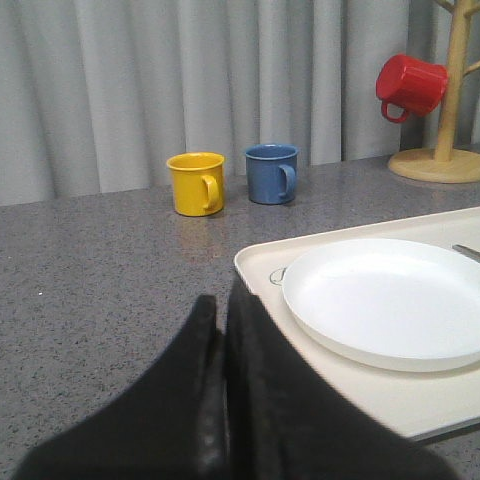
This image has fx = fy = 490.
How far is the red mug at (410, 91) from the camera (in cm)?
67.6
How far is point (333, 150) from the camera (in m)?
0.828
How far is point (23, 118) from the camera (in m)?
0.685
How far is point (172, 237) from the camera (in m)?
0.584
